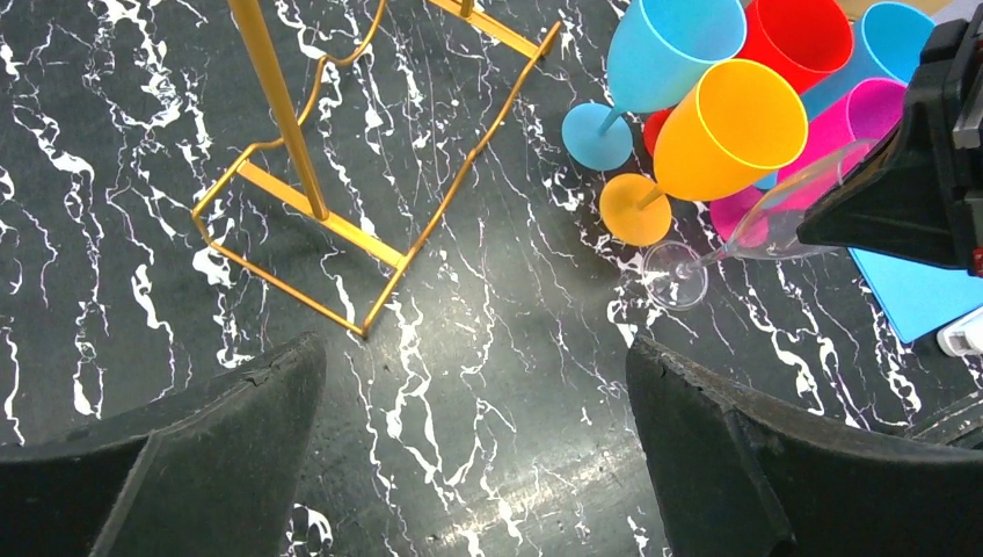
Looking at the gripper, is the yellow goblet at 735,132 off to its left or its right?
right
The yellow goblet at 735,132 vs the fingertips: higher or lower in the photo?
higher
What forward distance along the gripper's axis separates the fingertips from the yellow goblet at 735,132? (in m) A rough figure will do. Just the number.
0.25
